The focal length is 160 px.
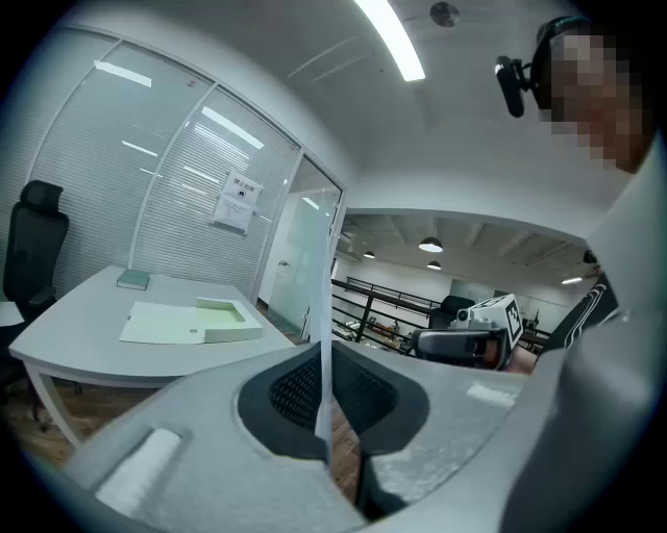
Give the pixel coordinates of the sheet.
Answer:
[324, 302]

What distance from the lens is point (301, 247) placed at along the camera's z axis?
2.522 meters

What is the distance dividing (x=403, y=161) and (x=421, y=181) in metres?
0.498

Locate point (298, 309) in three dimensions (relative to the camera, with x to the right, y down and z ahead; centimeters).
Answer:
(-52.2, 70.3, 239.1)

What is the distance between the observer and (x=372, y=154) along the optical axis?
2.390 metres

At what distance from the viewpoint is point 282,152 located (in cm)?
144.3

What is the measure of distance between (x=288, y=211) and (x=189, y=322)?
2370 mm

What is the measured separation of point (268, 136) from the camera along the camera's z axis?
1.268m

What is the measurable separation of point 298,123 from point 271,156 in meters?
0.617

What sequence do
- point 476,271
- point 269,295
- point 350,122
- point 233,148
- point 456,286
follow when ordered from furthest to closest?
point 456,286 → point 476,271 → point 269,295 → point 350,122 → point 233,148

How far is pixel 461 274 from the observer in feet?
15.692

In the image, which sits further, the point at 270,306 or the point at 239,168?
the point at 270,306

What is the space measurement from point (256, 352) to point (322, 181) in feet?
7.322

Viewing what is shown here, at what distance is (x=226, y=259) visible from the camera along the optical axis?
1270mm

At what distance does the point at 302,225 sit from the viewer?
2550mm

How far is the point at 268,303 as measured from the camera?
2934 mm

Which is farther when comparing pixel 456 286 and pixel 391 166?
pixel 456 286

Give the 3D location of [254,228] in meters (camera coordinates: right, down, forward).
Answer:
(-0.751, -0.359, 1.425)
